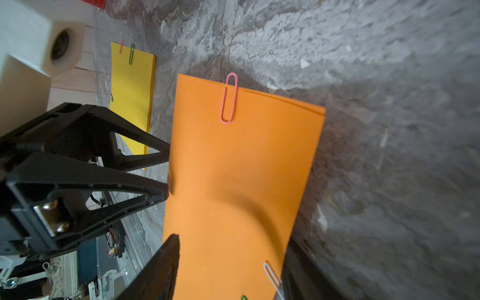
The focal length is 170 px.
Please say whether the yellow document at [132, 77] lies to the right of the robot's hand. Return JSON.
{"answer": false}
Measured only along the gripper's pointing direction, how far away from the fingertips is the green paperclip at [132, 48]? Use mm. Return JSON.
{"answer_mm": 219}
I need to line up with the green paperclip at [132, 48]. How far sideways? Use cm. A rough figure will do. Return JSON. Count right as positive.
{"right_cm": -15}
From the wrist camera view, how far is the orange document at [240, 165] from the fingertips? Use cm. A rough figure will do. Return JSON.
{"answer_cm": 4}
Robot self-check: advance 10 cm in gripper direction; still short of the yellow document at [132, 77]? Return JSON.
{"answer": true}
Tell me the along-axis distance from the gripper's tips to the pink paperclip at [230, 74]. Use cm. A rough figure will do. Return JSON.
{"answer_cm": 6}
